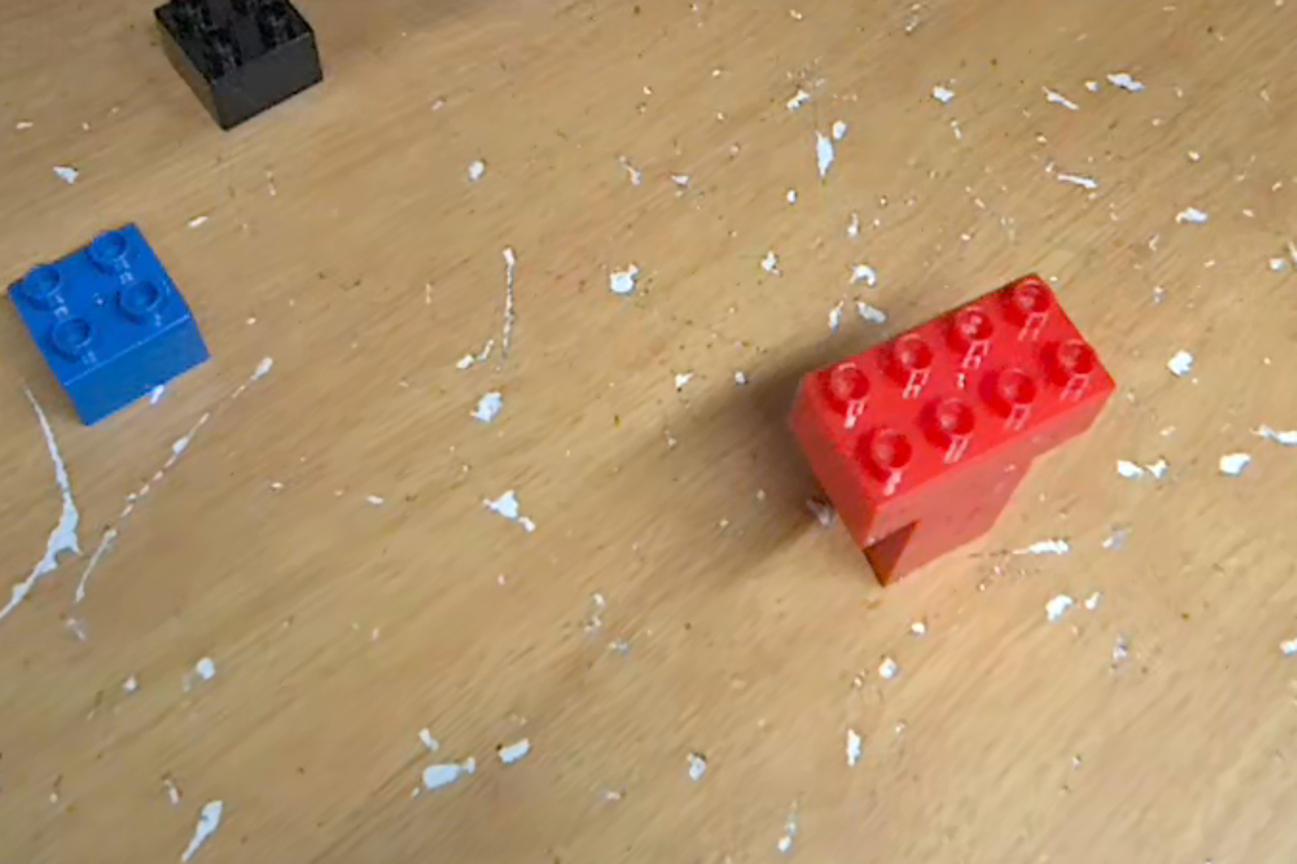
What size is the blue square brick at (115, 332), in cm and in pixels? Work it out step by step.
Real size ≈ 3.6 cm
Endpoints: (72, 255), (148, 392)
Apparent size = √((148 - 72)² + (392 - 255)²) = 157 px
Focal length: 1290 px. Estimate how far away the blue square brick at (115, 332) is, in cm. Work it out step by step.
Depth = focal length · real size / apparent size = 1290 · 3.6 / 157 = 29.6 cm
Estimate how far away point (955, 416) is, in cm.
26.6
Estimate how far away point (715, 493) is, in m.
0.32
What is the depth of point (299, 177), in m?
0.35
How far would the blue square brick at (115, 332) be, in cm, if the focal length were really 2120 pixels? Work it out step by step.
Depth = focal length · real size / apparent size = 2120 · 3.6 / 157 = 48.6 cm
